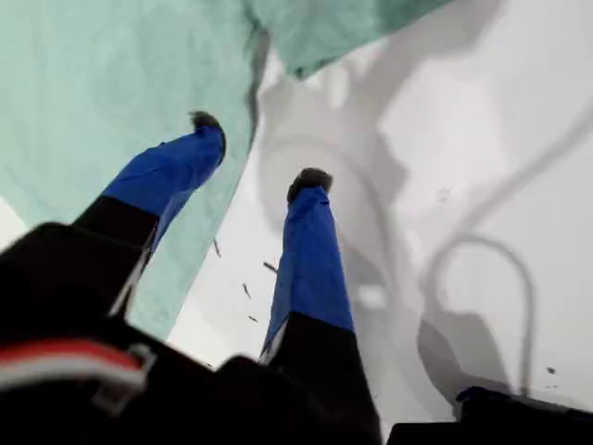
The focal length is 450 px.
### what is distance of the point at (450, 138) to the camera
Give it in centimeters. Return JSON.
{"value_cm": 19.5}

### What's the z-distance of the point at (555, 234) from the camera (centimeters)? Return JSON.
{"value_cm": 18.6}

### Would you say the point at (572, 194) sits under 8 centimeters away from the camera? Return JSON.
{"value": false}

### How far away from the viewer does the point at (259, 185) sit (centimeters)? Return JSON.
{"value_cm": 26.2}

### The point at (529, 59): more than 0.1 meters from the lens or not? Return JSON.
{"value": true}

